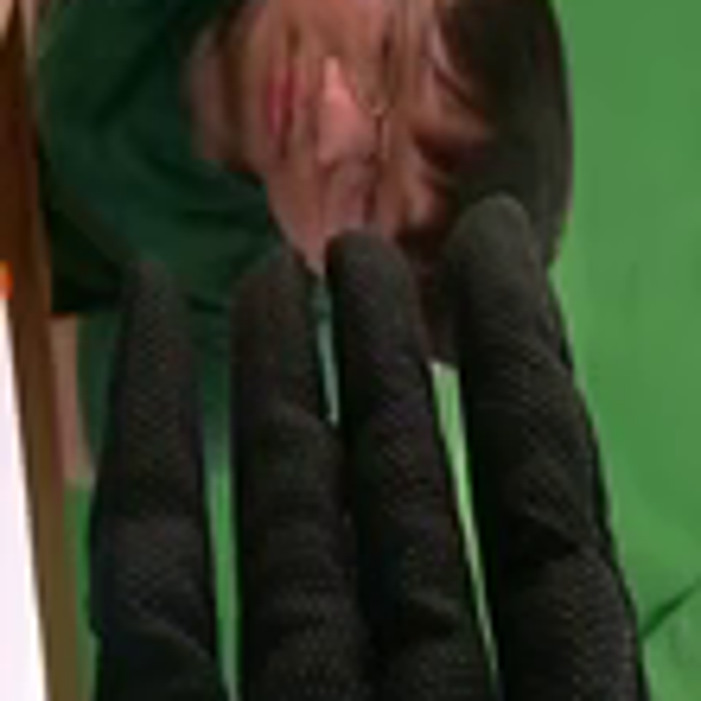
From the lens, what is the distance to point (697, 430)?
4.522 feet

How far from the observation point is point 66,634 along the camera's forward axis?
45.1cm

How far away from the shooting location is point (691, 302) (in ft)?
4.549

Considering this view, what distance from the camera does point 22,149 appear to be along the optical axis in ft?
1.498

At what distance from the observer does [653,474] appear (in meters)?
1.380

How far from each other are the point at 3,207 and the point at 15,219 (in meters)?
0.015

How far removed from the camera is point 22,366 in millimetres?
430

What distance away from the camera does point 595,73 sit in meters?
1.420

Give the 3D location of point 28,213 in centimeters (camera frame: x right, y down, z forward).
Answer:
(-19.9, -4.7, 45.8)

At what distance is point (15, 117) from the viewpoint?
17.86 inches

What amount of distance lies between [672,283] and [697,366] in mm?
104

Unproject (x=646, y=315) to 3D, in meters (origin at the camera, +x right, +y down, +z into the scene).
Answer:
(0.579, -0.037, 1.390)

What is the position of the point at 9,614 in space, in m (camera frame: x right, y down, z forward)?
(-0.184, 0.081, 0.389)

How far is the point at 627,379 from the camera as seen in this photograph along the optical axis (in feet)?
4.550

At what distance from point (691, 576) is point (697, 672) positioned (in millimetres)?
107
